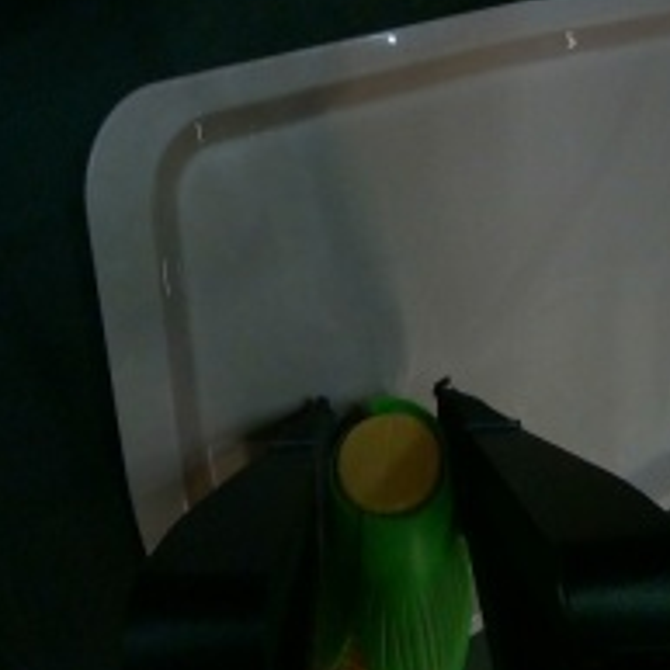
camera depth of the salmon-pink tray at (578, 203): 159 mm
the point at (303, 161) depth from viewpoint: 129 mm
the point at (64, 466) distance from viewpoint: 130 mm
true distance the point at (394, 88) to the salmon-pink tray at (578, 203): 66 mm
real distance the point at (362, 39) to the point at (199, 383): 72 mm
depth reading for the point at (199, 383): 134 mm
depth at the point at (317, 137): 129 mm
